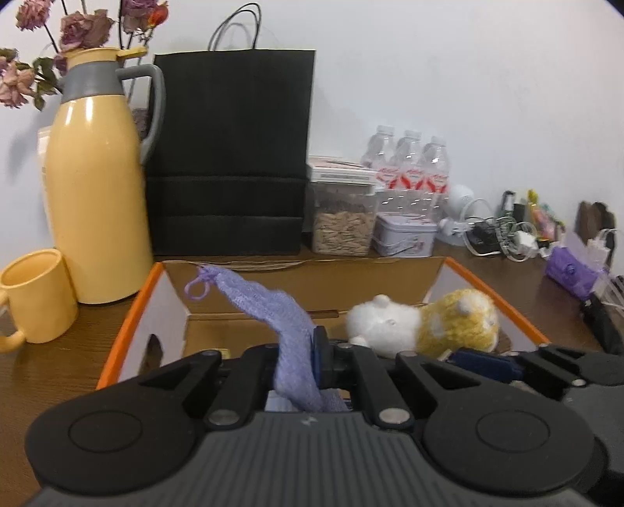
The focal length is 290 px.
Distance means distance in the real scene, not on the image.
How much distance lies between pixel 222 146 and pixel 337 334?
0.998ft

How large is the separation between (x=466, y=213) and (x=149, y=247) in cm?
60.7

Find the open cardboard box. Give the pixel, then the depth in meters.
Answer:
[163, 313], 0.234 meters

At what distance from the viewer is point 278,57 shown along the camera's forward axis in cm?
34.3

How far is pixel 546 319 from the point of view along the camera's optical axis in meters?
0.333

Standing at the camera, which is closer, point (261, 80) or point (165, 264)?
point (165, 264)

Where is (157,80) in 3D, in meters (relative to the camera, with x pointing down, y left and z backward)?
(-0.205, 0.175, -0.252)

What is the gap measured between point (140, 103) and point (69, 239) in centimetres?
30.6

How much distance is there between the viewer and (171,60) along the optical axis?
323 mm

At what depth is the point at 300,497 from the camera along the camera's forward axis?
0.037 meters

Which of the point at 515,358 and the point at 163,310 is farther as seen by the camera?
the point at 163,310

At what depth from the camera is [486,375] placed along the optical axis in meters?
0.162

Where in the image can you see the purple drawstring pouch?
(269,312)

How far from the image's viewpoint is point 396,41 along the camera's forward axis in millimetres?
443

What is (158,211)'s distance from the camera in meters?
0.407

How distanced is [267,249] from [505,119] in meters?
0.662

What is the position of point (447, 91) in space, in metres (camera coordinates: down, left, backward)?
(-0.366, -0.297, -0.505)

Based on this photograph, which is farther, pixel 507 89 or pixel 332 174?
pixel 507 89

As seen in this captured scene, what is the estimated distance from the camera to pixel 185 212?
41.6 cm
